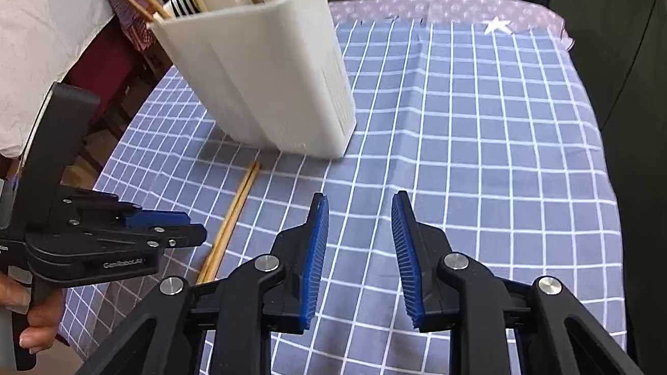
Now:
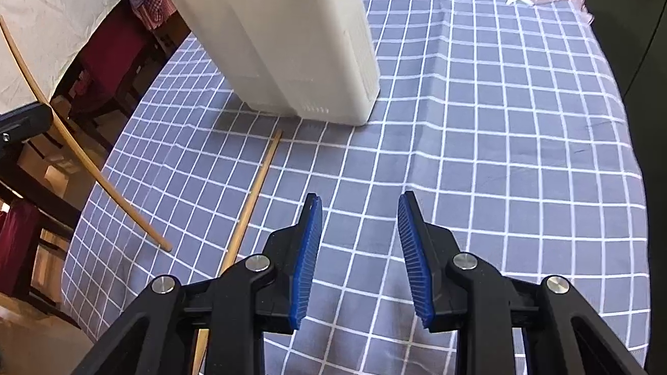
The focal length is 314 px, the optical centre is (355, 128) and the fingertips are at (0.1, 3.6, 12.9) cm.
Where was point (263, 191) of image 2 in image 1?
[241, 220]
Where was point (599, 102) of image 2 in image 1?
[574, 130]
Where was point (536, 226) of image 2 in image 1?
[507, 255]
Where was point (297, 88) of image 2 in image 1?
[275, 123]
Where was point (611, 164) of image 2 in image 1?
[585, 192]
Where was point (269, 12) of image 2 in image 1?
[246, 53]
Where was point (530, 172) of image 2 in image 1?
[502, 203]
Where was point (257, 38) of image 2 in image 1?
[236, 76]
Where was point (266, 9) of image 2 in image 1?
[243, 50]
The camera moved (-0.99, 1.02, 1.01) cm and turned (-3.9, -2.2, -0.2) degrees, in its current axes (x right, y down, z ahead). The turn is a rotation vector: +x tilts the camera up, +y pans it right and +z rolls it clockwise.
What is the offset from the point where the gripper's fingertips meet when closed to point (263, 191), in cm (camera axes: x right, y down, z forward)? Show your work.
Match in image 1: (241, 220)
Lens distortion: small
Without the rotation = (241, 220) rotated by (3.9, 2.2, 0.2) degrees = (256, 196)
Disparity in x = 256 - 263 = -7 px, too small to triangulate
Depth ≈ 25.2 cm
Right of the camera ≈ -7.8 cm
Down from the camera ≈ 5.3 cm
From the fingertips = (right, down, depth) - fingertips = (-7.8, 5.3, 25.2) - (0.1, 3.6, 12.9) = (-7.9, 1.7, 12.3) cm
Between the fingers? no
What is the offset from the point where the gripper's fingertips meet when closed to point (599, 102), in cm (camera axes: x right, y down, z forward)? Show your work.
Match in image 1: (574, 130)
Lens distortion: too large to triangulate
Depth ≈ 22.2 cm
Right of the camera ≈ 22.2 cm
Down from the camera ≈ -2.4 cm
From the fingertips = (right, down, depth) - fingertips = (22.2, -2.4, 22.2) - (0.1, 3.6, 12.9) = (22.1, -6.0, 9.3) cm
Between the fingers? no
